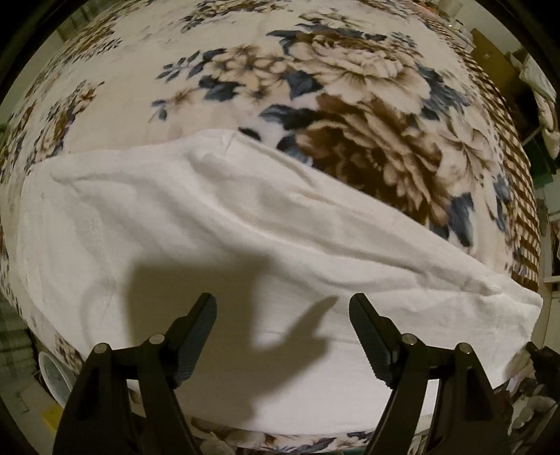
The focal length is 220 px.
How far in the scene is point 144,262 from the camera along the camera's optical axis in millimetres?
136

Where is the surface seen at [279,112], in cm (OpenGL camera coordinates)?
(-0.4, 10.9, -16.2)

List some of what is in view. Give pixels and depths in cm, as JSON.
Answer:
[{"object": "floral blanket", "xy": [350, 105], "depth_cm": 16.6}]

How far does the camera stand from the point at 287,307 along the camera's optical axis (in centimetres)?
13.4

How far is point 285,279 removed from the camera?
0.134m

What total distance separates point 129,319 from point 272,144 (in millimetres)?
179

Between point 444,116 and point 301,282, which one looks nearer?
point 301,282

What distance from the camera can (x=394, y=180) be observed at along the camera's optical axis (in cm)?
15.8

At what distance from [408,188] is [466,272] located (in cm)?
8.9

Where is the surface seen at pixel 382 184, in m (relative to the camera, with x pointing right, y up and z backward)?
(0.079, 0.044, -0.157)

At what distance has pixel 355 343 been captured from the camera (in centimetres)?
13.3

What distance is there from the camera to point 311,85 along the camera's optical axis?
0.551 ft

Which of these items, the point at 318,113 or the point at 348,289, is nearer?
the point at 348,289

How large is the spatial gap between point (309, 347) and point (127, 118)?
273 mm

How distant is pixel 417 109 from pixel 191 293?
280 mm

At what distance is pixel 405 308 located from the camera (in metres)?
0.130

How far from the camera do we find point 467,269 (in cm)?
13.0

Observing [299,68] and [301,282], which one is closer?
[301,282]
